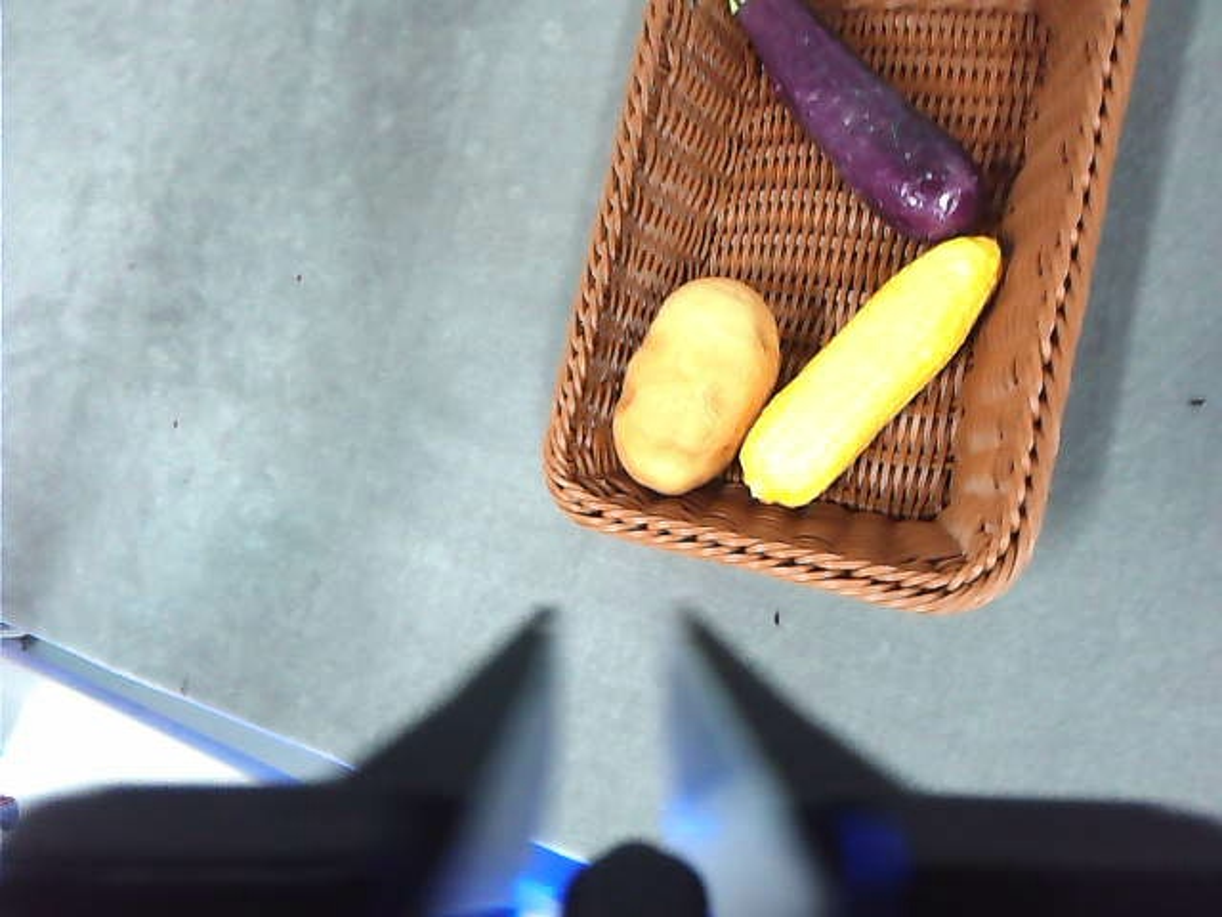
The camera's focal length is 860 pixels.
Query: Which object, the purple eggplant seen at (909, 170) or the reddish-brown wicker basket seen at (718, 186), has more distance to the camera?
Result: the reddish-brown wicker basket
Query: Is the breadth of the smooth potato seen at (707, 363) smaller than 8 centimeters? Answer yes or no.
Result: yes
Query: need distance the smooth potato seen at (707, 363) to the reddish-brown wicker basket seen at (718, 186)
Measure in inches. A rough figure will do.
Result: 5 inches
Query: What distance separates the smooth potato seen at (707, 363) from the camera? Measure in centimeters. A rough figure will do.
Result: 34 centimeters
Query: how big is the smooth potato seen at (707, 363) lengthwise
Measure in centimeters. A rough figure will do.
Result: 9 centimeters
